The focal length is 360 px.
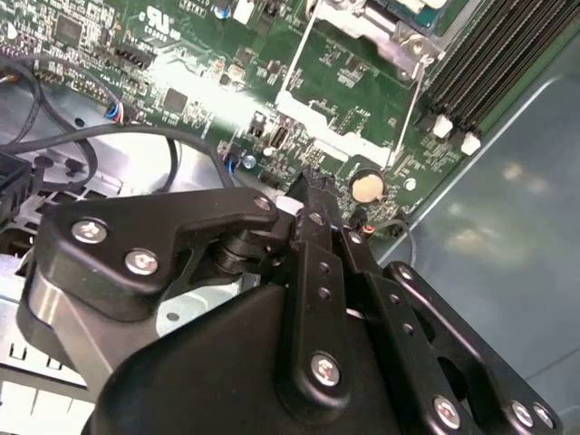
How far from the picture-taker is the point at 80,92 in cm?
19.4

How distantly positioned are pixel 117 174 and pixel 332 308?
8.14 inches

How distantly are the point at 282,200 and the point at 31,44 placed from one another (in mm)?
157

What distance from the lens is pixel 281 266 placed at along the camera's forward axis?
4.00 inches

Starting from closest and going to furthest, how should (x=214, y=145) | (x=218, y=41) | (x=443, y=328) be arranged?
(x=443, y=328) → (x=218, y=41) → (x=214, y=145)

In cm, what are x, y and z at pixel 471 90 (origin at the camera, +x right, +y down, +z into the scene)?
(9.8, -6.7, 19.0)

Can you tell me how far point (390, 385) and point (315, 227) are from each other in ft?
0.184

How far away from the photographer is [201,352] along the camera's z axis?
0.199ft

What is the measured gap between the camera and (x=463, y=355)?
97mm

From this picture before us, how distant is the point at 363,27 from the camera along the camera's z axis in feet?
0.553

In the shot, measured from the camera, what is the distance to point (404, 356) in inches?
2.94

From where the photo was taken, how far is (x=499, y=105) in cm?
19.6

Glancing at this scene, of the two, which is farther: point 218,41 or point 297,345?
point 218,41

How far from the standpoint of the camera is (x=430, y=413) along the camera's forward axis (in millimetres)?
63

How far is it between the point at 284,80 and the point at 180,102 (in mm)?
58

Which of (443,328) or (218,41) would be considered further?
(218,41)

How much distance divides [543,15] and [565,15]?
0.011 metres

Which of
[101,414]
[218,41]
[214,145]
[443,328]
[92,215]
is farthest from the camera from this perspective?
[214,145]

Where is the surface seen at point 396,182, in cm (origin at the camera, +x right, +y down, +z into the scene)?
(6.8, -2.1, 22.5)

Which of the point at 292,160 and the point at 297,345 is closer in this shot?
the point at 297,345

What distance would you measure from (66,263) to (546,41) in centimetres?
22.4

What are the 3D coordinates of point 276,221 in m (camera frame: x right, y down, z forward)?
(-0.004, 0.002, 0.119)

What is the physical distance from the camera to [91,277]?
6.3 cm
